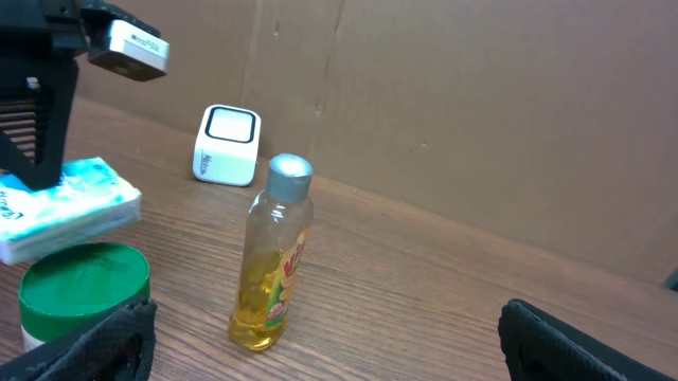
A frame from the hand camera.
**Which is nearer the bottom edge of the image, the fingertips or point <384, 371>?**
point <384, 371>

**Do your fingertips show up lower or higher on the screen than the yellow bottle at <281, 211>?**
lower

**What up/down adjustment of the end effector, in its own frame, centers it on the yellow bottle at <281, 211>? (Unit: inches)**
1.7 in down

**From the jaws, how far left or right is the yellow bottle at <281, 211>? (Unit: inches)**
1.5 in left

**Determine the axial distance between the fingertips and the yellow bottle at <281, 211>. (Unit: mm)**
140 mm

